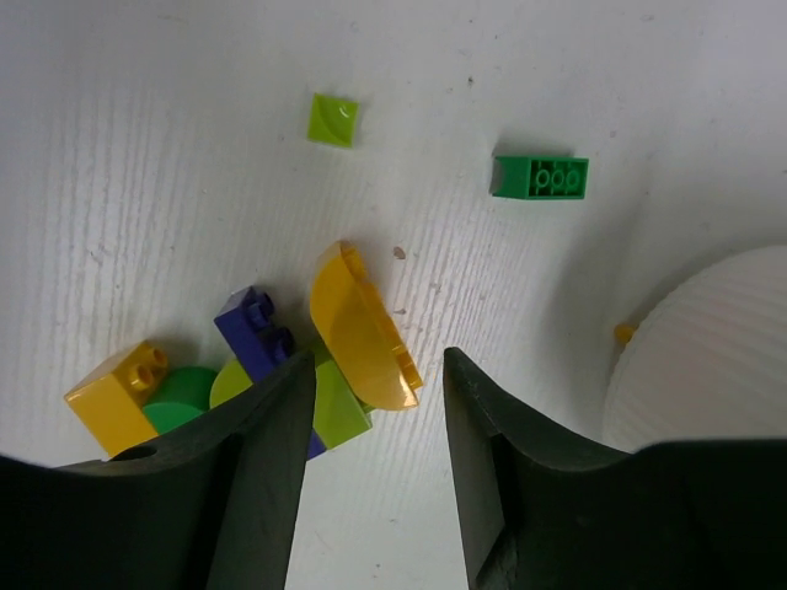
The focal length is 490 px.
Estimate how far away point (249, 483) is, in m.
0.084
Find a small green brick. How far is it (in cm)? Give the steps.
Position in the image: (332, 123)
Edges: (329, 143), (336, 98)
Size in the image = √((336 - 329)² + (143 - 98)²) = 46 px
Real size ≈ 1.6 cm
Distance from the camera = focal length · real size / size in the image = 490 · 1.6 / 46 = 17.0 cm
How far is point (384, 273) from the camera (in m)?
0.197
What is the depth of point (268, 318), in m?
0.173
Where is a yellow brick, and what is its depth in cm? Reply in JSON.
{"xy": [107, 398], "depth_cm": 16.5}
